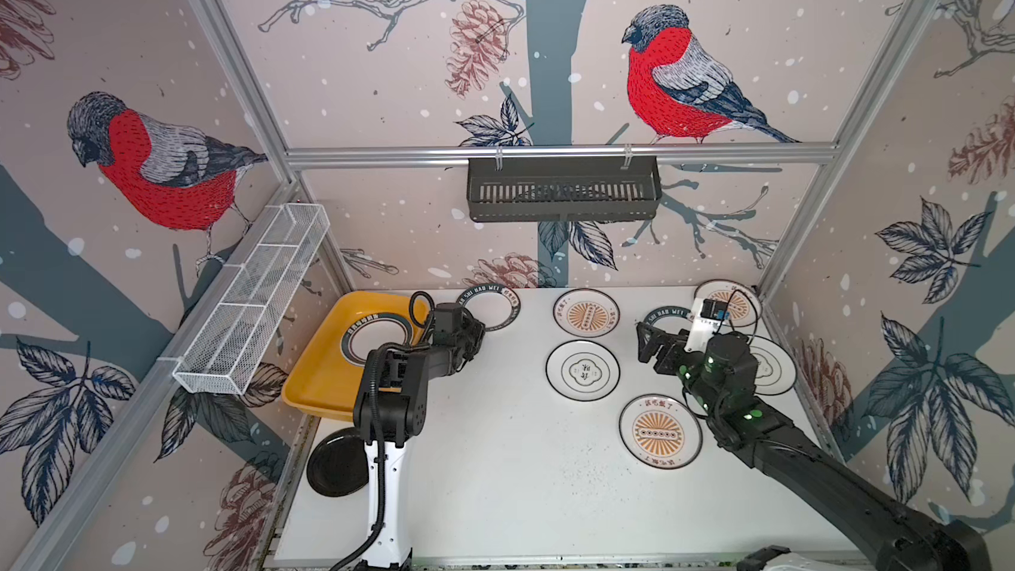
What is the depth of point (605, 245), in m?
1.170
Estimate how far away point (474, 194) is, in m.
0.948
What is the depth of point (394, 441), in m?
0.633
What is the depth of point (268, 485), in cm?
90.7
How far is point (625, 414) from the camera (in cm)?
97.1
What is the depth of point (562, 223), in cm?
111.1
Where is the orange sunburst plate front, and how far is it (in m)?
(660, 430), 0.951 m
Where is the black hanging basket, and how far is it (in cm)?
(533, 193), 107.4 cm
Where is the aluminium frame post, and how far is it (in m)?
(309, 194), 1.012 m
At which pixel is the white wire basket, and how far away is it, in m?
(233, 334), 0.735 m
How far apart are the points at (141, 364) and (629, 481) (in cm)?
84.8
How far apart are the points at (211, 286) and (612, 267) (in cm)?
91.2
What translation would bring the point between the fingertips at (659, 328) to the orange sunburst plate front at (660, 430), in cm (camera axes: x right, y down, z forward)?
4.4, 22.3, 14.4
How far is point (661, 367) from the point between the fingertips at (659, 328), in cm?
11.1
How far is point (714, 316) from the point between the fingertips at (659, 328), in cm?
13.7
